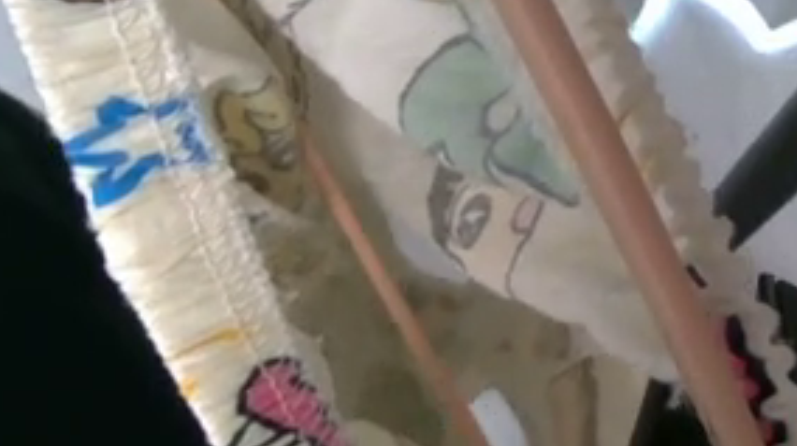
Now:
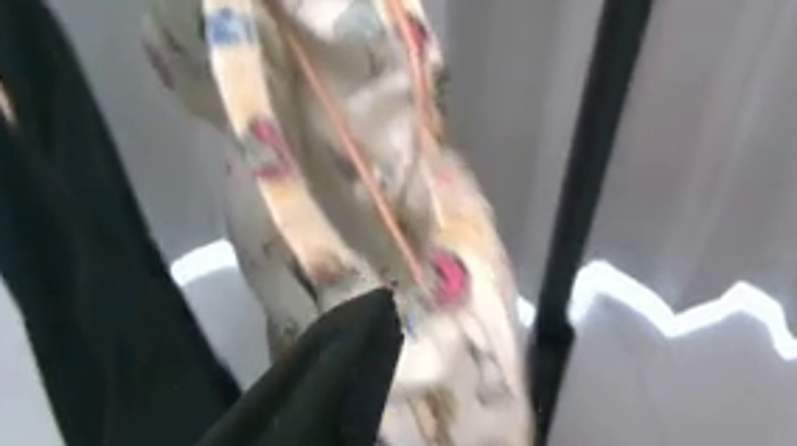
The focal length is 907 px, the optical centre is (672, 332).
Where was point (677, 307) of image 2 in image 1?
[775, 19]
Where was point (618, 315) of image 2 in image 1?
[701, 20]
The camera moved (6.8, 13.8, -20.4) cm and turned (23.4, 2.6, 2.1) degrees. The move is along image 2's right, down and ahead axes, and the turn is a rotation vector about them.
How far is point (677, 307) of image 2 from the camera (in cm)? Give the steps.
Match in image 1: (775, 19)
Lens distortion: small
Corrected for the turn = (775, 19) rotated by (-23.4, -2.6, -2.1) degrees = (724, 399)
Shift in y = 399 - 307 = 92 px
Pixels from centre = 399 - 332 = 67 px
Depth = (focal length · move down - pixels from centre · move ahead) / shift = (907 · 13.8 - 67 · (-20.4)) / 92 = (12516.6 - (-1366.8)) / 92 = 13883.4 / 92 = 150.9 cm
